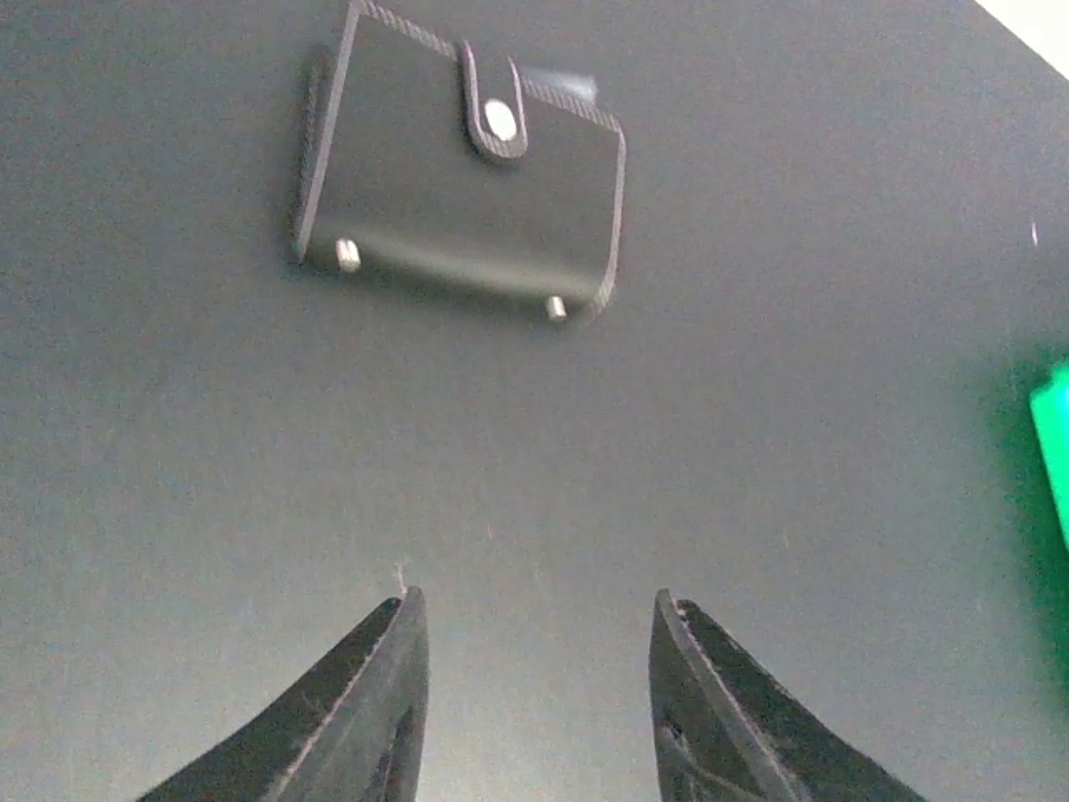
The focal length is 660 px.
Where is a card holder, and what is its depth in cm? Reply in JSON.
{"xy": [461, 174], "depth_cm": 20.8}
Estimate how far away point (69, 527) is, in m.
0.167
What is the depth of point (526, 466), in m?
0.232
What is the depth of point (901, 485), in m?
0.334
